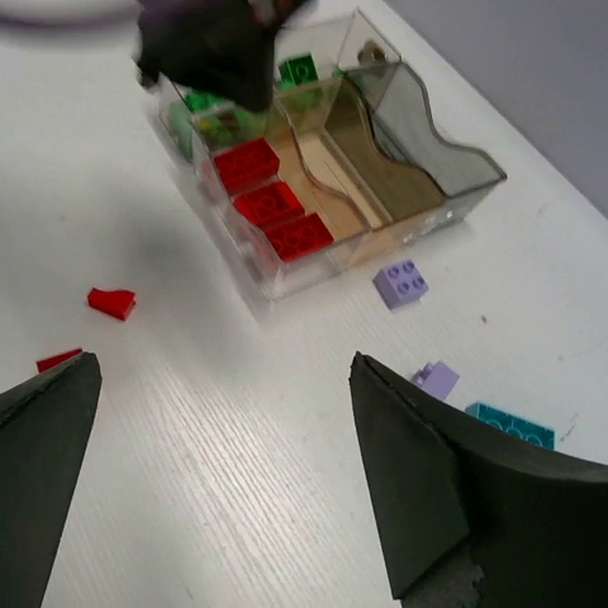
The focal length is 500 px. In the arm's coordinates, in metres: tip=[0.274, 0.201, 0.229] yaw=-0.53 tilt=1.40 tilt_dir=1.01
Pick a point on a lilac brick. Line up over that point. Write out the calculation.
Lilac brick: at (400, 284)
Going straight down, the gripper lands at: (183, 488)
Offset right in the picture ≈ 0.168 m
Offset up in the picture ≈ 0.164 m
Picture right, in the arm's axes = (cos(yaw), sin(yaw)) = (cos(-0.53), sin(-0.53)) = (0.863, -0.506)
Picture up, in the arm's axes = (-sin(yaw), cos(yaw)) = (0.506, 0.863)
Move = offset right × picture right + offset up × picture up = 0.168 × (0.863, -0.506) + 0.164 × (0.506, 0.863) = (0.228, 0.057) m
Goal = tip + move = (0.274, 0.201) + (0.228, 0.057) = (0.502, 0.258) m
Length of the move = √(0.228² + 0.057²) = 0.235 m
Lined up to begin with (within 0.02 m)? 0.235 ≥ 0.02, so no
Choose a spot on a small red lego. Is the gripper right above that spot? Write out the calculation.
Small red lego: at (248, 164)
Going straight down, the gripper lands at: (183, 488)
Offset right in the picture ≈ 0.038 m
Offset up in the picture ≈ 0.274 m
Picture right, in the arm's axes = (cos(yaw), sin(yaw)) = (cos(-0.53), sin(-0.53)) = (0.863, -0.506)
Picture up, in the arm's axes = (-sin(yaw), cos(yaw)) = (0.506, 0.863)
Move = offset right × picture right + offset up × picture up = 0.038 × (0.863, -0.506) + 0.274 × (0.506, 0.863) = (0.171, 0.217) m
Goal = tip + move = (0.274, 0.201) + (0.171, 0.217) = (0.445, 0.418) m
Length of the move = √(0.171² + 0.217²) = 0.276 m
Lined up (within 0.02 m)? 0.276 ≥ 0.02, so no
